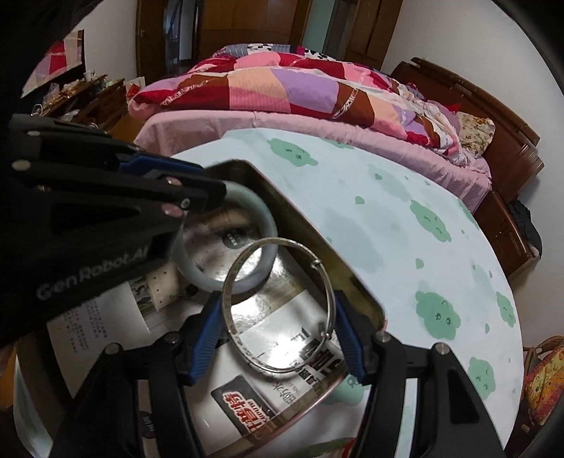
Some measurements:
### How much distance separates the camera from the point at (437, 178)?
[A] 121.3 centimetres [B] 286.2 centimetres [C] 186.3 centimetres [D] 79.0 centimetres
[D] 79.0 centimetres

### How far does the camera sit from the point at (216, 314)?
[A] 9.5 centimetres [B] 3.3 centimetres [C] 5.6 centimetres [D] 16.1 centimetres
[A] 9.5 centimetres

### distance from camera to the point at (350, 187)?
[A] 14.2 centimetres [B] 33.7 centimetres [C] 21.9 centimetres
[C] 21.9 centimetres

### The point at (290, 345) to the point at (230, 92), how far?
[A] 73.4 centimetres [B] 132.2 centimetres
[A] 73.4 centimetres

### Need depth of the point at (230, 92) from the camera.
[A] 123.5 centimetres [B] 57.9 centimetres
[B] 57.9 centimetres

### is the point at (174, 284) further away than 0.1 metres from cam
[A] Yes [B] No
[A] Yes

